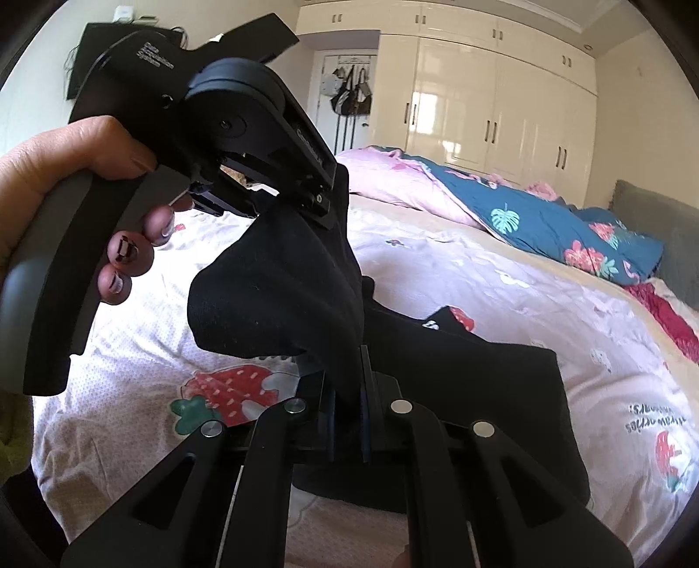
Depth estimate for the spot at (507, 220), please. 83.5 cm
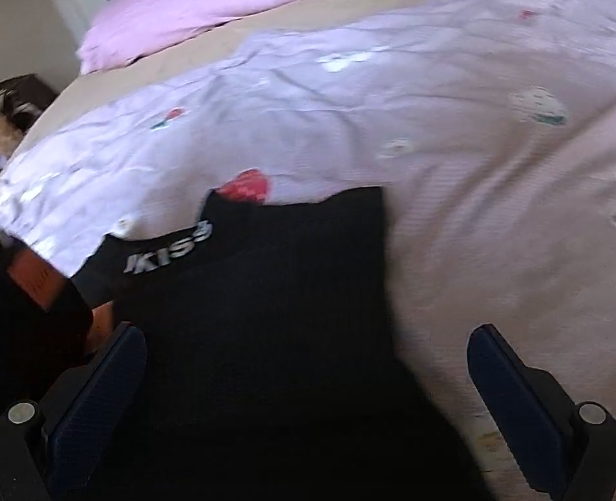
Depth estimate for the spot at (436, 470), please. 16.3 cm
